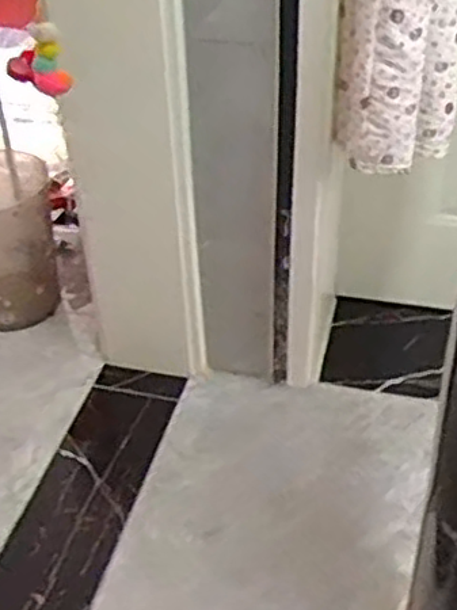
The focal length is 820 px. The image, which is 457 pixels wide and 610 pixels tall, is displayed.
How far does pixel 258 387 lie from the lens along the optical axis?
1.408m

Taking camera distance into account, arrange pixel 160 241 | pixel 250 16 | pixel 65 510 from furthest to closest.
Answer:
pixel 160 241
pixel 65 510
pixel 250 16

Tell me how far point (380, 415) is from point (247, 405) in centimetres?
21.7

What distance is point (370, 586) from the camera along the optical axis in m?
1.090

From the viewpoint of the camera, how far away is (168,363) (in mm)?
1451

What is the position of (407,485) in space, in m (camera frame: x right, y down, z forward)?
(0.268, 0.271, 1.225)

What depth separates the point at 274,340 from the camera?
1.338 meters

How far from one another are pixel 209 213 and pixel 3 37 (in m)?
0.598

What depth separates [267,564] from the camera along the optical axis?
3.722 ft

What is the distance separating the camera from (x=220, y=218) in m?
1.235

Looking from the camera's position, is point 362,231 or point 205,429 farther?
point 362,231

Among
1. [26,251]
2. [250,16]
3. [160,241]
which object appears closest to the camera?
[250,16]

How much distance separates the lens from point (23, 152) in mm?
1657

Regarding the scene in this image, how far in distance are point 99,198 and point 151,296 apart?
0.693ft

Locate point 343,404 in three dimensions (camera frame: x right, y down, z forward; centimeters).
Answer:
(19.2, 16.6, 136.1)

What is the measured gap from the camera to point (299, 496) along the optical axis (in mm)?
1223

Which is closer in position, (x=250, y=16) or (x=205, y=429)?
(x=250, y=16)

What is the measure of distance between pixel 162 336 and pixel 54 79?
1.738 feet

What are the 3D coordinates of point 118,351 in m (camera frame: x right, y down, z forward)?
(-0.190, 0.081, 1.413)

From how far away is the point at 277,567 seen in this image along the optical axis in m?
1.131

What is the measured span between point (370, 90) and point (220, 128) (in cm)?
24.4

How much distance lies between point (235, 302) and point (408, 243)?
0.381m

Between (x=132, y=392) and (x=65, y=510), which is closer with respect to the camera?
(x=65, y=510)
